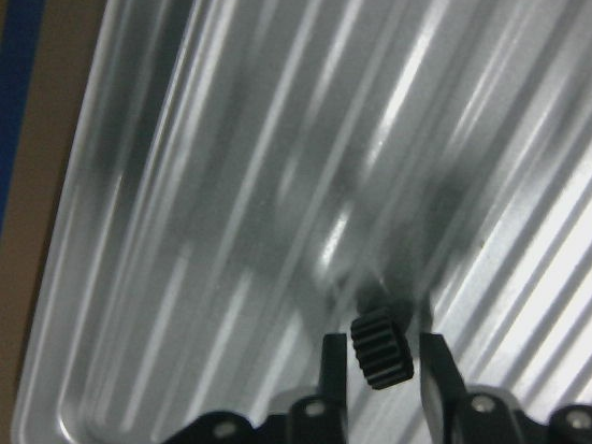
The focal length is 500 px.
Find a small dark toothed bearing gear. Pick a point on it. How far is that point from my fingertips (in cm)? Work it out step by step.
Where the fingertips would meet: at (382, 366), depth ~ 16.0 cm
Small dark toothed bearing gear: at (380, 344), depth ~ 14.1 cm
Ahead = object depth - fingertip depth = 14.1 - 16.0 = -1.9 cm
Right of the fingertips ~ -0.2 cm
Down from the fingertips ~ -1.3 cm
Total distance = sqrt(ahead**2 + right**2 + down**2) = sqrt((-1.9)**2 + (-0.2)**2 + (-1.3)**2) = 2.3 cm
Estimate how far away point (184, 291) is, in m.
0.16
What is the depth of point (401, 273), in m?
0.15
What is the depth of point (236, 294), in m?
0.16
